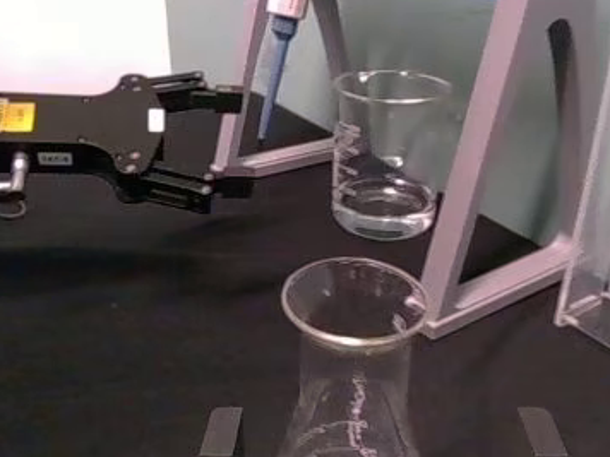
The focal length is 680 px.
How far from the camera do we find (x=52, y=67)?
3.414ft

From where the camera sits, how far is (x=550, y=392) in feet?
1.24

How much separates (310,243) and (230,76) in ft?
1.58

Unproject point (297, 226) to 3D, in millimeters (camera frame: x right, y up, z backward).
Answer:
(-5, 2, -552)

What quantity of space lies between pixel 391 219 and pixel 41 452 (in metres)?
0.30

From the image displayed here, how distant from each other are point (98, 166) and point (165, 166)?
4.1 centimetres

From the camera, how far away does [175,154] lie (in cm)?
68.9

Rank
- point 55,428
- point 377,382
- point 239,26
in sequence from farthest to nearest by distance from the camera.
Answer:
point 239,26 → point 55,428 → point 377,382

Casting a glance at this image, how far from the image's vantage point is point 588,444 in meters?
0.34

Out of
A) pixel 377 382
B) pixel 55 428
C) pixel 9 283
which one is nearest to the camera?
pixel 377 382

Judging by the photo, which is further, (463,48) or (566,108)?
(463,48)

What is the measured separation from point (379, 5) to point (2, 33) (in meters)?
0.62

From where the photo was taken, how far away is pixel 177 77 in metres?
0.43

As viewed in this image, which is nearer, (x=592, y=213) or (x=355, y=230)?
(x=592, y=213)

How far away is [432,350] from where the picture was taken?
41.3cm

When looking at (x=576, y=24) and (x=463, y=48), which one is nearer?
(x=576, y=24)

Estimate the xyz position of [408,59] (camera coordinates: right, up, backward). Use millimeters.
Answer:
(97, 158, -618)

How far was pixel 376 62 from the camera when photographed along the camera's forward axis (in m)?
0.66

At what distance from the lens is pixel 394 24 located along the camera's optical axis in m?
0.62

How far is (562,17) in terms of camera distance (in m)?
0.37

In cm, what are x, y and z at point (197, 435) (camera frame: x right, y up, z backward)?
(-5.4, -10.6, -35.0)

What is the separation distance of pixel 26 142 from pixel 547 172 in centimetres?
36.3

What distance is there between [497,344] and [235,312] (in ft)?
0.55
